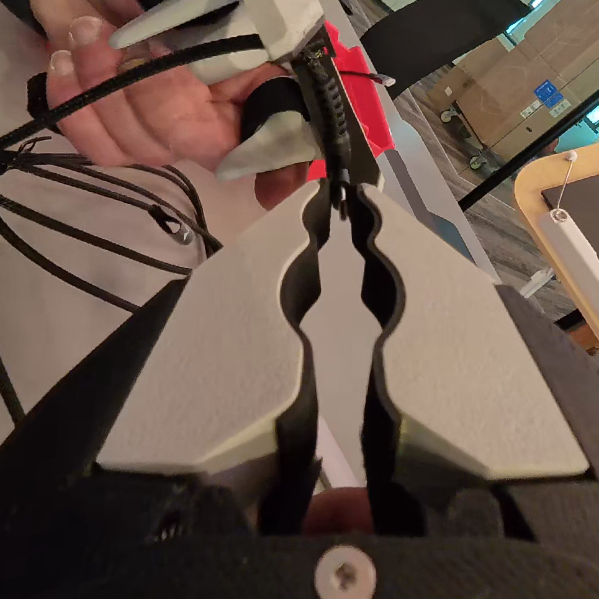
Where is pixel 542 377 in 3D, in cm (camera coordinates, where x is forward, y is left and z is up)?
(7.5, -3.8, -1.1)

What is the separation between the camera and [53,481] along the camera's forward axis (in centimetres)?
6.8

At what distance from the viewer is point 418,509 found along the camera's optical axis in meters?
0.139

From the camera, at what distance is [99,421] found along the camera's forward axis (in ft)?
0.245

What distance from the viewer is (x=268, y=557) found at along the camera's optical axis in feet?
0.183

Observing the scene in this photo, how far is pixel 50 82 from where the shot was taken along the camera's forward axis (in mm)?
198

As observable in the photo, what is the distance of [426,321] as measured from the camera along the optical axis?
8.6cm

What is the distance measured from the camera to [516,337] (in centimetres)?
8.2

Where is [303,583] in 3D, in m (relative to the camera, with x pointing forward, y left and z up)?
(0.054, -0.001, -0.027)

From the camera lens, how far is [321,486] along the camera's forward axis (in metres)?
0.326

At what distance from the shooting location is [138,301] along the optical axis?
310mm
